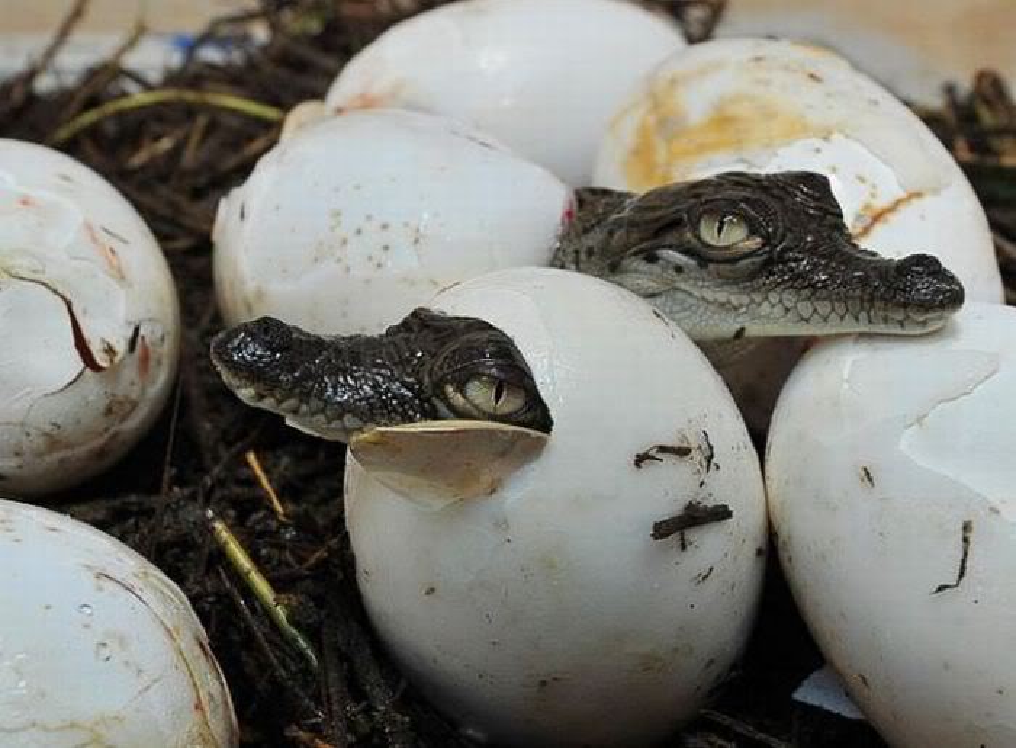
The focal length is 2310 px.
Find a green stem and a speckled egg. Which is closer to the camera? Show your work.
Green stem: at (160, 100), depth ≈ 47.1 cm
Speckled egg: at (379, 220), depth ≈ 35.2 cm
Compare the depths: 35.2 < 47.1
Answer: speckled egg
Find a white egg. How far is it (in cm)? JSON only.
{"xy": [804, 135], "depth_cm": 35.6}
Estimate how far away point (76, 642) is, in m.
0.293
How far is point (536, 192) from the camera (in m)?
0.361
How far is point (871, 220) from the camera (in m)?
0.349
